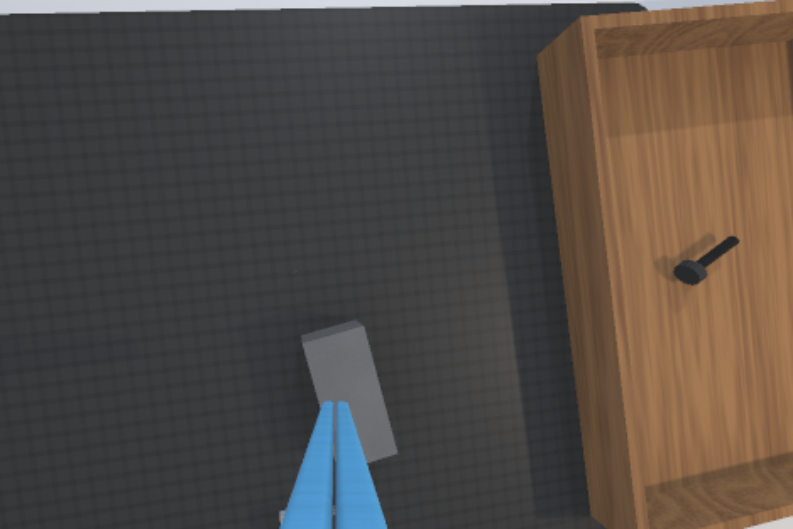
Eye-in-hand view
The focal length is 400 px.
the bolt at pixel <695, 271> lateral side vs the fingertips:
right
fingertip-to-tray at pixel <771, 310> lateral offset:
27 cm right
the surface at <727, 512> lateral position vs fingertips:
22 cm right
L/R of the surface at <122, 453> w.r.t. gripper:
left
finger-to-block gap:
4 cm
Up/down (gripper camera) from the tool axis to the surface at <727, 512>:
down
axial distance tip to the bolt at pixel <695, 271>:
9 cm
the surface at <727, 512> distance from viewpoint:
22 cm
